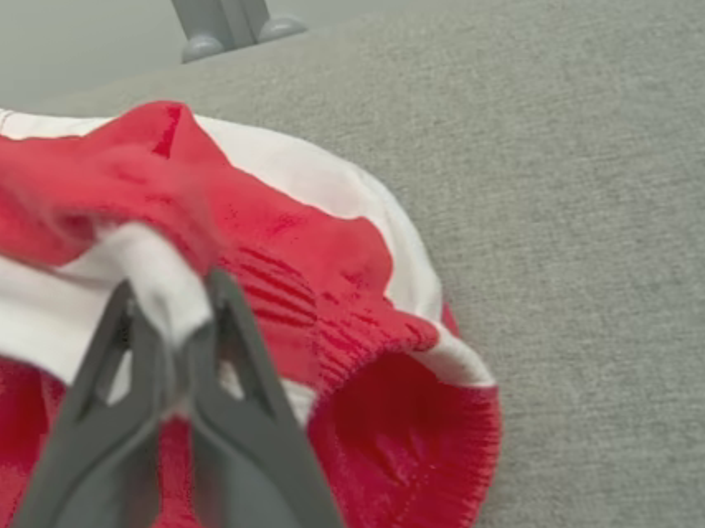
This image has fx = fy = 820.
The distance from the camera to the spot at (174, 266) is 0.100 m.
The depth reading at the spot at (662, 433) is 0.189 m.
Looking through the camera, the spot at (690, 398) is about 0.193 m away.
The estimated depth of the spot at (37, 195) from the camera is 0.107 m.
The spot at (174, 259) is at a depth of 0.100 m.
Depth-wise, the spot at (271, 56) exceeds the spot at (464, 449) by 0.185 m.
